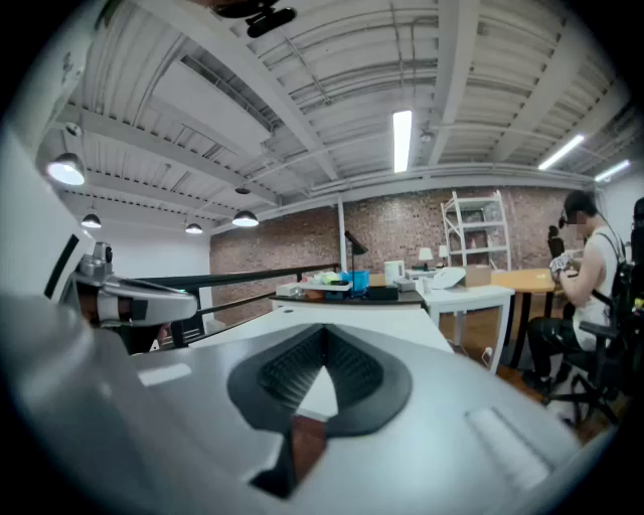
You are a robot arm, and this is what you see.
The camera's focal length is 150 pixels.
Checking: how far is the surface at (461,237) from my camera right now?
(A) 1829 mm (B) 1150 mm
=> (A)
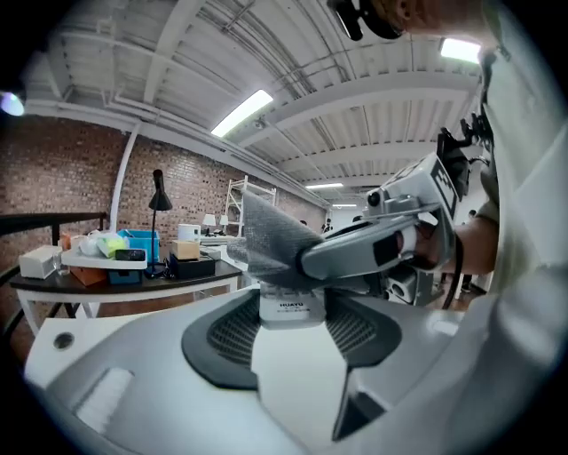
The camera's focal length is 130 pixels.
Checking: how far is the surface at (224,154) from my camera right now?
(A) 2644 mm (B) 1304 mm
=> (A)
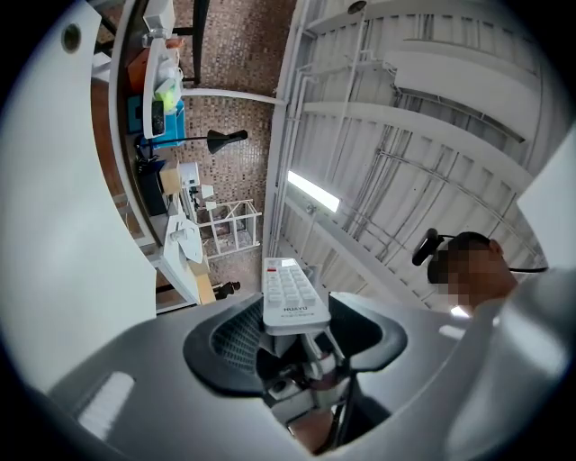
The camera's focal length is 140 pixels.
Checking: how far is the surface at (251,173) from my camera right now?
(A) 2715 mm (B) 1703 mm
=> (A)
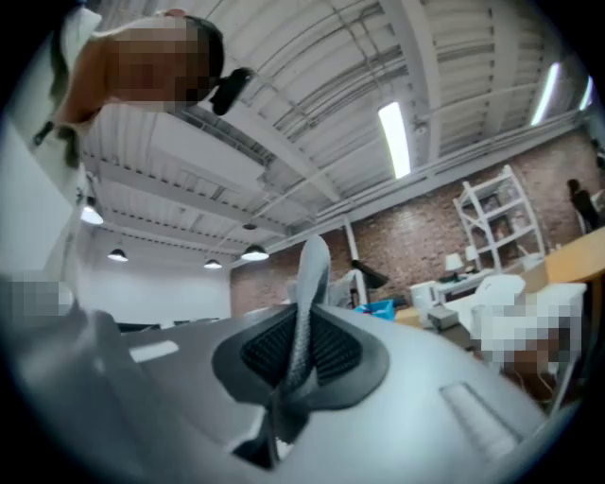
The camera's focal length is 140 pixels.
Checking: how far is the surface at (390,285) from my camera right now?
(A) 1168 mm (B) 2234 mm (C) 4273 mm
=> (B)
